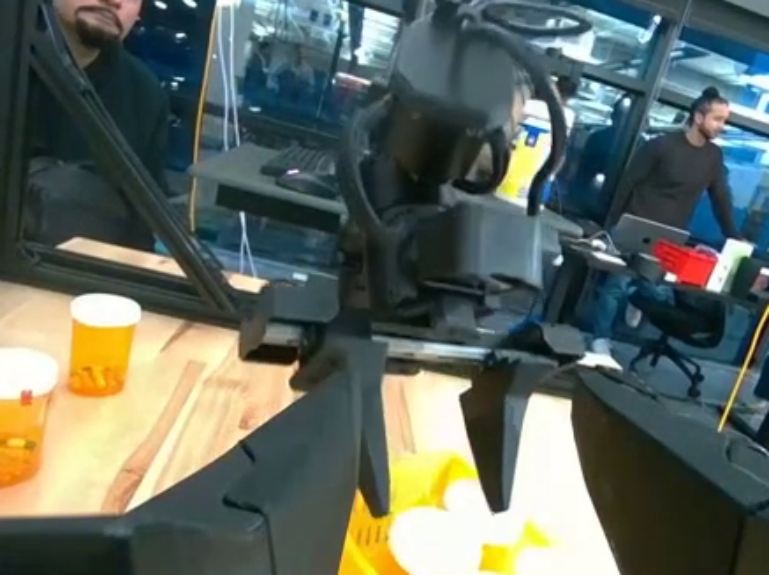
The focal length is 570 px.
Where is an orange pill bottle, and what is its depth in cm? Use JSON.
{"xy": [6, 375], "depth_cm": 30.3}
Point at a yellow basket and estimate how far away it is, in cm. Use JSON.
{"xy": [423, 472], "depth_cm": 35.3}
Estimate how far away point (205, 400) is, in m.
0.456
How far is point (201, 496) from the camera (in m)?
0.061
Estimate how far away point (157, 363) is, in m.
0.488
